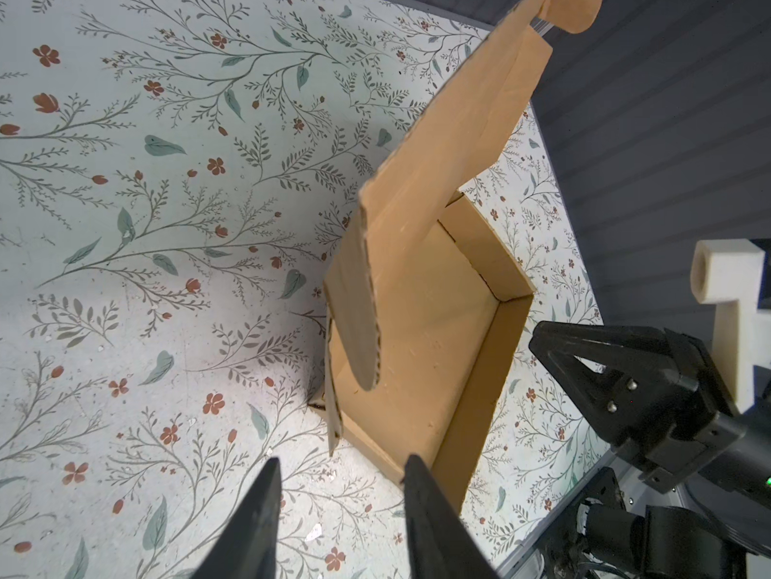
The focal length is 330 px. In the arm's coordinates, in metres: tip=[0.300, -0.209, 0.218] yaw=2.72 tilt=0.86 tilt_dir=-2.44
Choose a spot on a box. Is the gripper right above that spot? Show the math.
Box: pixel (430, 292)
Going straight down, the gripper lands at: (226, 422)
Offset right in the image ≈ 0.228 m
Offset up in the image ≈ 0.132 m
Image right, in the arm's axes = (cos(yaw), sin(yaw)) = (cos(2.72), sin(2.72)) = (-0.912, 0.409)
Image up, in the arm's axes = (-sin(yaw), cos(yaw)) = (-0.409, -0.912)
Move = offset right × image right + offset up × image up = 0.228 × (-0.912, 0.409) + 0.132 × (-0.409, -0.912) = (-0.262, -0.027) m
Goal = tip + move = (0.300, -0.209) + (-0.262, -0.027) = (0.038, -0.236) m
Length of the move = √((-0.262)² + (-0.027)²) = 0.263 m
Lined up (within 0.02 m)? 0.263 ≥ 0.02, so no
